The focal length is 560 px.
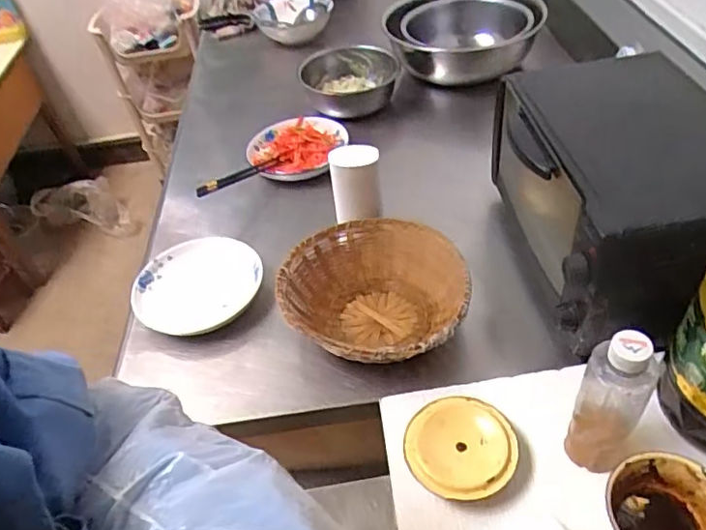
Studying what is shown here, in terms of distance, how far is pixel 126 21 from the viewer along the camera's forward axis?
5.857 feet

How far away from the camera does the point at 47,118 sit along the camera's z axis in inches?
93.85

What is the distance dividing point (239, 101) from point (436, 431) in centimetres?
130.9

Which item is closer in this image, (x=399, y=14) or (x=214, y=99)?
(x=399, y=14)

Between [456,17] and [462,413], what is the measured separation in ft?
3.143

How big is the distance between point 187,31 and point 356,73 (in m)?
0.778

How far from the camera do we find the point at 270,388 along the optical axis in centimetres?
70.8

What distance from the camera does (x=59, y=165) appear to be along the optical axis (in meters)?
2.225

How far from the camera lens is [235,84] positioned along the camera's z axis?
161.4 cm

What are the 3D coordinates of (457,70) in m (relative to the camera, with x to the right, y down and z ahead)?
(0.223, -0.410, 1.195)

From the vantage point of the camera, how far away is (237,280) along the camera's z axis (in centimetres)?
83.3

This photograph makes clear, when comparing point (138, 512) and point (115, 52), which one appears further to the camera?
point (115, 52)

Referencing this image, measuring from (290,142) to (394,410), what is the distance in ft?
1.880

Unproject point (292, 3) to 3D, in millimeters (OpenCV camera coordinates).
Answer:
(-147, -642, 1415)

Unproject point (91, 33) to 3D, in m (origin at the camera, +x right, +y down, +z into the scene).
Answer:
(-0.828, -0.733, 1.844)

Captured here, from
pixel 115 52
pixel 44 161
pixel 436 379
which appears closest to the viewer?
pixel 436 379

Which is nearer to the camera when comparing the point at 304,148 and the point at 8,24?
the point at 304,148

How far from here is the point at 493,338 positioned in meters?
0.763

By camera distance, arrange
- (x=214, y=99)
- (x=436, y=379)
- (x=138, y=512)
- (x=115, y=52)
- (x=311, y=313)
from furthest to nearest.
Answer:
(x=115, y=52) → (x=214, y=99) → (x=311, y=313) → (x=436, y=379) → (x=138, y=512)

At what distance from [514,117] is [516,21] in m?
0.613

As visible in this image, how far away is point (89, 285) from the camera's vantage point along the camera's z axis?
2.256 m

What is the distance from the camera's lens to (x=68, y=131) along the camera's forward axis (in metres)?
2.391

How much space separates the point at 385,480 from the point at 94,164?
219.2cm
